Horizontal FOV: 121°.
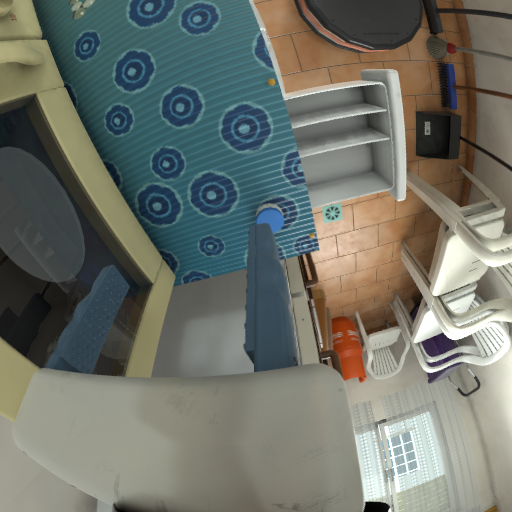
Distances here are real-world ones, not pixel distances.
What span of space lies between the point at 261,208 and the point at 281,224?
0.101 ft

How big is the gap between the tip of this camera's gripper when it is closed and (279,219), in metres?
0.157

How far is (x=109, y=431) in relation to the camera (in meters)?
0.045

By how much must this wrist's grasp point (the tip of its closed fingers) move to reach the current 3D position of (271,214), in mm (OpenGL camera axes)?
(19, 41, -145)

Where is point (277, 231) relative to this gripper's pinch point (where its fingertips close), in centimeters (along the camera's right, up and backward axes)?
(3.0, 2.5, -18.2)

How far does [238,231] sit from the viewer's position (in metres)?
0.317

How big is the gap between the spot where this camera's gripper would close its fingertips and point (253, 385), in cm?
9.4

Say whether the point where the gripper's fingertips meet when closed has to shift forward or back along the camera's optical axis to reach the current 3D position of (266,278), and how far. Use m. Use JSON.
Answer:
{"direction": "back", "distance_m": 0.044}

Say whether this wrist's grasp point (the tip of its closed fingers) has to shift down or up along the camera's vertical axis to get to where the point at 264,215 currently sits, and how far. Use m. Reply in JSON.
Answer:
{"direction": "up", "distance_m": 0.040}

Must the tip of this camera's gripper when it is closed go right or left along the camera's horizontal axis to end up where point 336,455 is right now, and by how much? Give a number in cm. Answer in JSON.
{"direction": "right", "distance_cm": 1.6}

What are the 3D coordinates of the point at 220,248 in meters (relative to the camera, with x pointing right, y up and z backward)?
(-0.049, 0.010, -0.336)

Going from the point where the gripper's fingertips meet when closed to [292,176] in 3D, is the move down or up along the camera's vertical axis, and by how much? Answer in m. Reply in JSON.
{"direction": "up", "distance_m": 0.084}

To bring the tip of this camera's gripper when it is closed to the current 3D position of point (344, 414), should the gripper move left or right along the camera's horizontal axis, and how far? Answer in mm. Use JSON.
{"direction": "right", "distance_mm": 20}

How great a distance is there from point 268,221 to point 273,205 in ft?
0.067

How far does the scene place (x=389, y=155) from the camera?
1.036ft

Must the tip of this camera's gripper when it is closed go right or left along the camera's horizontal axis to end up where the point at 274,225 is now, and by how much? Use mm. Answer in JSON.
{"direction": "right", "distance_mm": 24}

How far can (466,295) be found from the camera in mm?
1088

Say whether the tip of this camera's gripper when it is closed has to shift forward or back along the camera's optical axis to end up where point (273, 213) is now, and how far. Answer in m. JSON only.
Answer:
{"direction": "forward", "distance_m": 0.144}

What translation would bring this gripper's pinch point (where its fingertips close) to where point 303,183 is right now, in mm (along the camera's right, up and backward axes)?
(57, 78, -138)

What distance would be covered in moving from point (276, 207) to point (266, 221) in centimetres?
2.1
